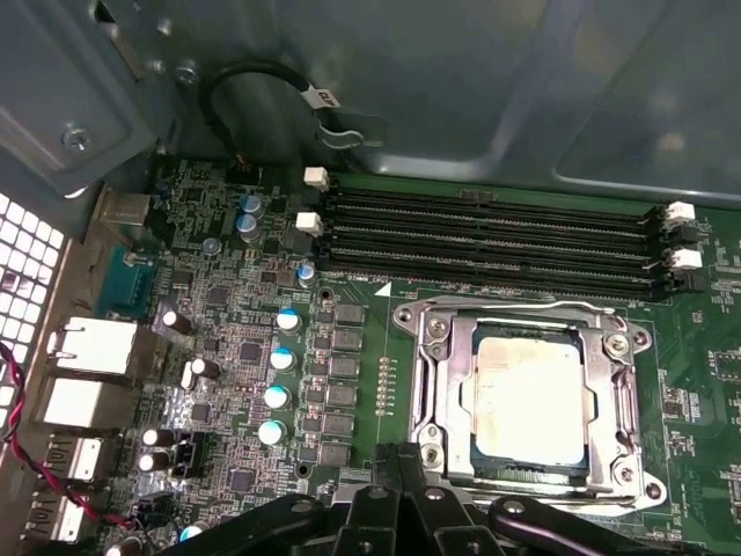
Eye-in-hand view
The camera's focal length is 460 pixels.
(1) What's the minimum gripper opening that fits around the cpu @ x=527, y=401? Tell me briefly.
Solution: Roughly 4.5 cm.
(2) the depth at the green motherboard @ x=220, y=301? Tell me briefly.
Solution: Somewhere near 18.4 cm.
